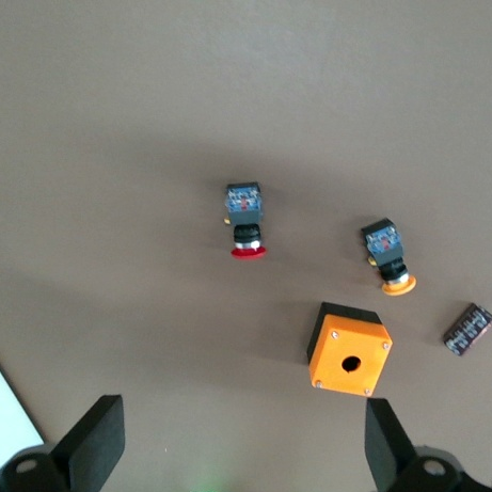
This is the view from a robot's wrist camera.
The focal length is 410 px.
If the image were rotated by four quarter turns, would the orange box at (351,350) sit on the left or right?
A. left B. right
=> B. right
To tow the small dark chip at (466,330) further from the centre of the photo, which side of it should the rope be tied to, right or left?
A. right B. left
=> A. right
